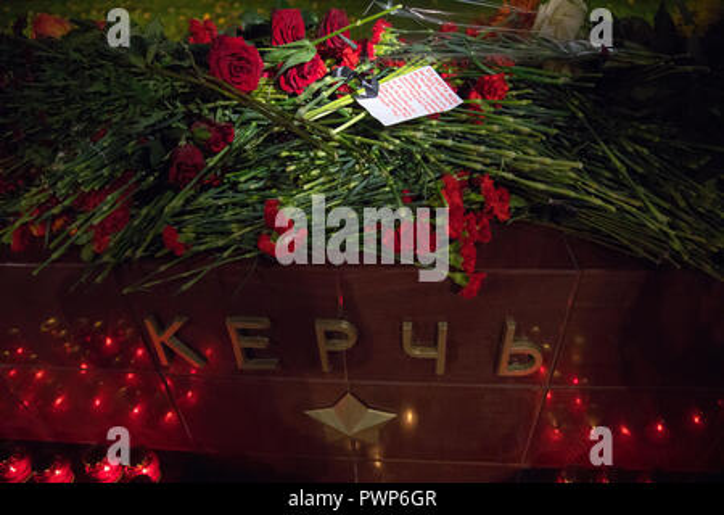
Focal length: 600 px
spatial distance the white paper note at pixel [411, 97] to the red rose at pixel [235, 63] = 7.6 inches.
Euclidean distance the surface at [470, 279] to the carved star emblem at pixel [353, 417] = 10.7 inches.
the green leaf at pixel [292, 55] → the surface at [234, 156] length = 5.4 inches.
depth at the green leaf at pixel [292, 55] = 27.2 inches.
